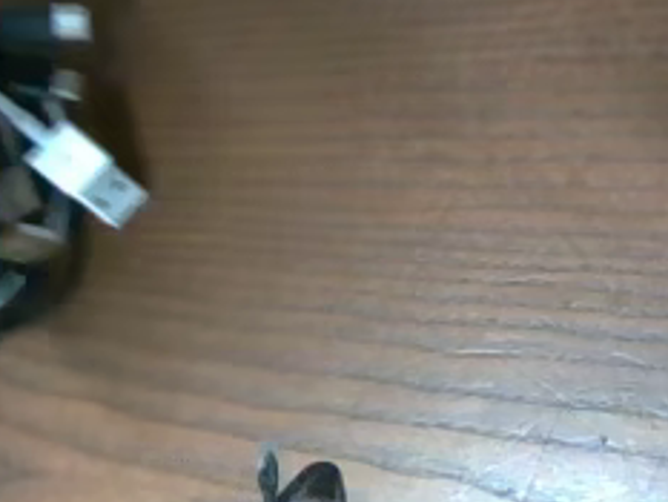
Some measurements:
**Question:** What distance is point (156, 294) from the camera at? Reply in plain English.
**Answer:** I'd estimate 24.6 centimetres.

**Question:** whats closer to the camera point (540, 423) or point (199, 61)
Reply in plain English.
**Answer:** Point (540, 423) is nearer.

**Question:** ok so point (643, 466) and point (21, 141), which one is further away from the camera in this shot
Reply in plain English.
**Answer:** That would be point (21, 141).

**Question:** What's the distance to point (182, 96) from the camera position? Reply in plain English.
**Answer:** Point (182, 96) sits about 24.3 centimetres away.

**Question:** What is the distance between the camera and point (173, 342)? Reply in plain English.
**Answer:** Roughly 24.3 centimetres.

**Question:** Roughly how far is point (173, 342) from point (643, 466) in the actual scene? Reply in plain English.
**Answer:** approx 11.9 centimetres

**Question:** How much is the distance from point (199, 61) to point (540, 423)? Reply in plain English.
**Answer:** About 12.3 centimetres apart.

